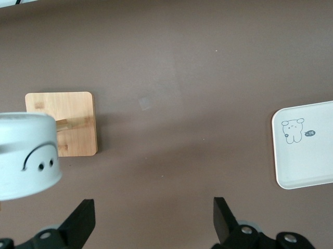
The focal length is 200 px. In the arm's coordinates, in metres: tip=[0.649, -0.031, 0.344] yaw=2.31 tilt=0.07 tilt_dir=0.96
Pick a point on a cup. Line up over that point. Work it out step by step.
Cup: at (26, 156)
Spot straight below the gripper: (162, 130)
Offset right in the picture ≈ -0.150 m
Offset up in the picture ≈ 0.022 m (as if seen from straight overhead; perspective puts the point's pixel below the landing spot)
Picture right, in the arm's axes = (cos(yaw), sin(yaw)) = (cos(2.31), sin(2.31)) = (-0.674, 0.739)
Picture up, in the arm's axes = (-sin(yaw), cos(yaw)) = (-0.739, -0.674)
Move = offset right × picture right + offset up × picture up = -0.150 × (-0.674, 0.739) + 0.022 × (-0.739, -0.674) = (0.085, -0.126) m
Target = tip + move = (0.649, -0.031) + (0.085, -0.126) = (0.734, -0.157) m
Distance to move = √(0.085² + (-0.126)²) = 0.152 m
Lined up before the move (within 0.02 m)? 0.152 ≥ 0.02, so no
